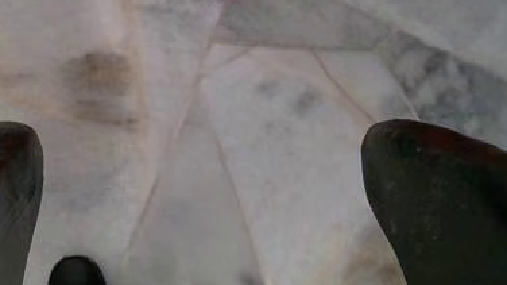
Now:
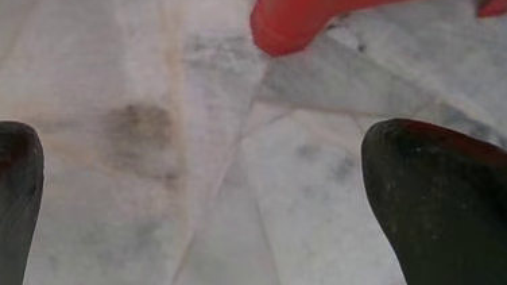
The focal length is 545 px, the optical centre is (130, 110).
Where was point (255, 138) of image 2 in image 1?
[214, 78]
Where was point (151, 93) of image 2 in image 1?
[109, 41]
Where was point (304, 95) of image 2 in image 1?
[261, 33]
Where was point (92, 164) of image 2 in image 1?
[53, 114]
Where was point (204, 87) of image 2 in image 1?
[161, 31]
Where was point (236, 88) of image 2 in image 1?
[193, 30]
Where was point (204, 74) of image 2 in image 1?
[160, 19]
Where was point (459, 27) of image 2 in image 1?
out of view
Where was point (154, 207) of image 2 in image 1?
[116, 152]
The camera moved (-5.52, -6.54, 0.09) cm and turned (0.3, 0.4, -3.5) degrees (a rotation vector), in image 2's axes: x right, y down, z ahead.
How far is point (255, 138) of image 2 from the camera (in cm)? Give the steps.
Match in image 1: (214, 78)
Lens distortion: small
Corrected for the turn = (214, 78) rotated by (-0.3, -0.4, 3.5) degrees = (212, 86)
Shift in y = 86 - 138 = -52 px
Pixels from centre = 86 - 110 = -24 px
Depth = (focal length * move down - pixels from centre * move ahead) / shift = (545 * (-6.54) - (-24) * 0.09) / (-52) = (-3564.3 - (-2.16)) / (-52) = -3562.14 / (-52) = 68.5 cm
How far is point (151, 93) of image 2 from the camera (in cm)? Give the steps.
Match in image 1: (109, 41)
Lens distortion: small
Corrected for the turn = (109, 41) rotated by (-0.3, -0.4, 3.5) degrees = (109, 43)
Shift in y = 43 - 93 = -50 px
Pixels from centre = 43 - 110 = -67 px
Depth = (focal length * move down - pixels from centre * move ahead) / shift = (545 * (-6.54) - (-67) * 0.09) / (-50) = (-3564.3 - (-6.03)) / (-50) = -3558.27 / (-50) = 71.2 cm
